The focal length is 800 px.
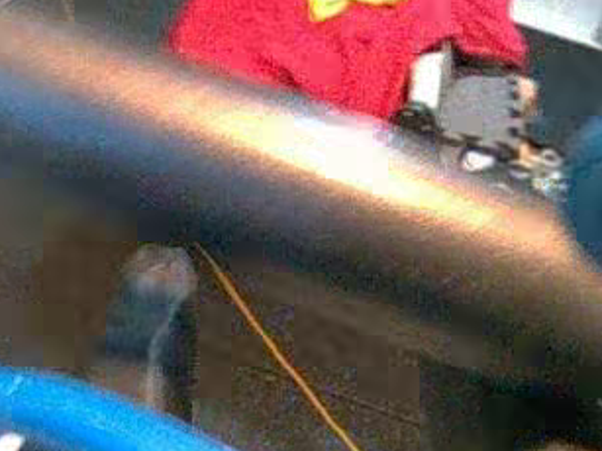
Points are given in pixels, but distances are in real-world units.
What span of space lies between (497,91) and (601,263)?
122.8 cm

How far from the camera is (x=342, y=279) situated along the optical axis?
0.244ft

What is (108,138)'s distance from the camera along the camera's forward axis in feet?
0.229

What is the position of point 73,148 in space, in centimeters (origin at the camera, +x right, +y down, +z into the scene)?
(-2.1, -0.7, 7.1)

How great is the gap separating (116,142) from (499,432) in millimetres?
46

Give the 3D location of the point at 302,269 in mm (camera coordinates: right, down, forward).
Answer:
(0, 4, 75)

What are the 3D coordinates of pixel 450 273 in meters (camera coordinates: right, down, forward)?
(0.013, 0.004, 0.072)

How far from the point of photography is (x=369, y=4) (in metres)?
1.259

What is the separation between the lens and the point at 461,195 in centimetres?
7.2

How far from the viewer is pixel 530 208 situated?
75 millimetres

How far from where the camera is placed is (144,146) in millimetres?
70

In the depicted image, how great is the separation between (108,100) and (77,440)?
3.0 cm

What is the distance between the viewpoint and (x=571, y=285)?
0.241 ft

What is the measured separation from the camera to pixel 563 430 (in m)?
0.078

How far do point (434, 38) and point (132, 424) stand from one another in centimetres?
114.3

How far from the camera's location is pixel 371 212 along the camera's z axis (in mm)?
70
